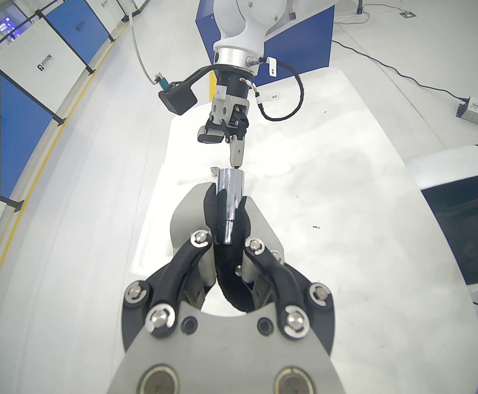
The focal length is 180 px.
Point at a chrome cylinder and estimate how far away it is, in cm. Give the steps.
Position in the image: (224, 174)
Edges: (227, 244), (231, 168)
Span in pixels = √((231 - 227)² + (244 - 168)²) = 76 px
Real span ≈ 5.2 cm
Depth = focal length · real span / span in pixels = 180 · 5.2 / 76 = 12.3 cm
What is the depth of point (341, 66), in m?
1.39
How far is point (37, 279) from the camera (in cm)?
137.3
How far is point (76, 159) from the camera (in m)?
1.97
